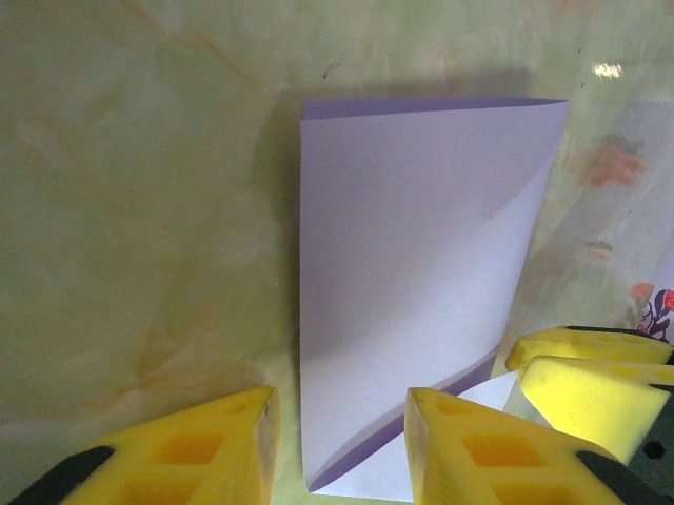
Which one's nearer, the spot at 560,192 or the spot at 348,118?
Going with the spot at 348,118.
between the spot at 458,426 and the spot at 508,176 which is further from camera
I'd go with the spot at 508,176.
Determine whether the spot at 544,294 or the spot at 231,450 is closer to the camera.
The spot at 231,450 is the nearer one.
What is the direct line distance between the spot at 544,294 and the spot at 508,176?
That's roughly 11.8 cm.
So how far is the spot at 190,168 from the spot at 348,118?
They're about 3.3 cm apart.
